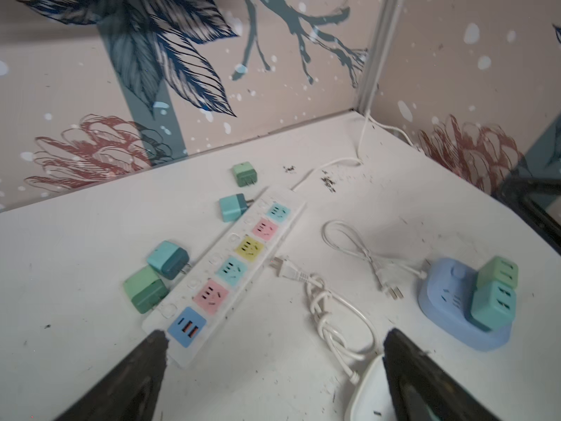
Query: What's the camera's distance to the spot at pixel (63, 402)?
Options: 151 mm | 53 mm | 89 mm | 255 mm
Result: 255 mm
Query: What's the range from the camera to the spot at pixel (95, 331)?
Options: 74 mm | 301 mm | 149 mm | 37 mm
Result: 301 mm
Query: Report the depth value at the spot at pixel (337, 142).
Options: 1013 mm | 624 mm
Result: 624 mm
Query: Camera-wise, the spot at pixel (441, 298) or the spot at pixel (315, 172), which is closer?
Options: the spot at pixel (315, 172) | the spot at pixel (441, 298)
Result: the spot at pixel (441, 298)
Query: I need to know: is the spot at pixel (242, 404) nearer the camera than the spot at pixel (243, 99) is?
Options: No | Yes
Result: Yes
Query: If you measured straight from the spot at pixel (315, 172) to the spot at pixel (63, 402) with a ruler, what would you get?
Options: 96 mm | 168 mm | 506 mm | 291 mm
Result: 506 mm
